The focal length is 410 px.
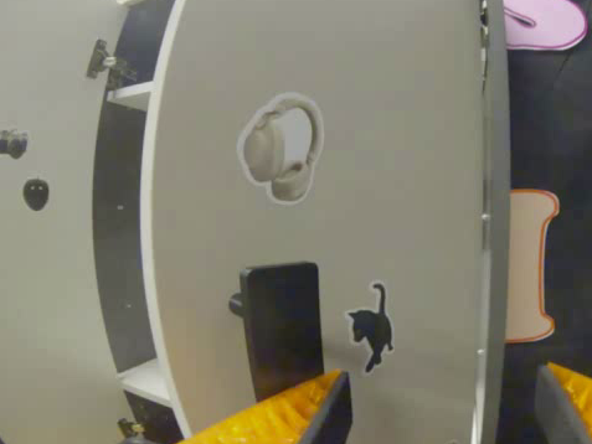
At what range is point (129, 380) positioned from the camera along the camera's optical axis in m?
0.535

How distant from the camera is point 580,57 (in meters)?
0.512

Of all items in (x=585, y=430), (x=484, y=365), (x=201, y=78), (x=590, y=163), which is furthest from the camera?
(x=590, y=163)

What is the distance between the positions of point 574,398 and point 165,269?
143mm

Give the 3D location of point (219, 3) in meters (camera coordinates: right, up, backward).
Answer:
(-0.039, 0.095, -0.136)

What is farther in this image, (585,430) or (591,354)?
(591,354)

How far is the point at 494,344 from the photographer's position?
29.4 cm

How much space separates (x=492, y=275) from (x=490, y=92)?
0.175 metres

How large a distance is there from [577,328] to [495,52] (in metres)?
0.612

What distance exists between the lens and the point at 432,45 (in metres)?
0.238

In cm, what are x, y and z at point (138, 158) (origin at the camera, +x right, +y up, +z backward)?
(-26.1, 10.8, -59.8)

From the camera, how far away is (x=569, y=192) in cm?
55.5

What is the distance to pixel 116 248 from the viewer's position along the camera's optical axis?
56.2 cm

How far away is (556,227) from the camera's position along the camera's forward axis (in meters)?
0.571

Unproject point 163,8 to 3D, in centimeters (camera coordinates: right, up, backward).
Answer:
(-23.8, 35.2, -50.8)

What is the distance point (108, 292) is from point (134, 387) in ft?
0.521

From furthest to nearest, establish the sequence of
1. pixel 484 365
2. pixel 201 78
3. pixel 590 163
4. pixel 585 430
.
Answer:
pixel 590 163 > pixel 484 365 > pixel 201 78 > pixel 585 430

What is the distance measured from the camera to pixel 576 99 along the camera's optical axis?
0.527 metres

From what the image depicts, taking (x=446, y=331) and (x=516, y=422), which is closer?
(x=446, y=331)

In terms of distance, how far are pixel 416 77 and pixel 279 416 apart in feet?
0.733

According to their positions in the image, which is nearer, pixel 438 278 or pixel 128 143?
pixel 438 278

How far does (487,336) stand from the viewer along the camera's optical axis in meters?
0.294

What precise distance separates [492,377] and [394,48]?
12.29 inches
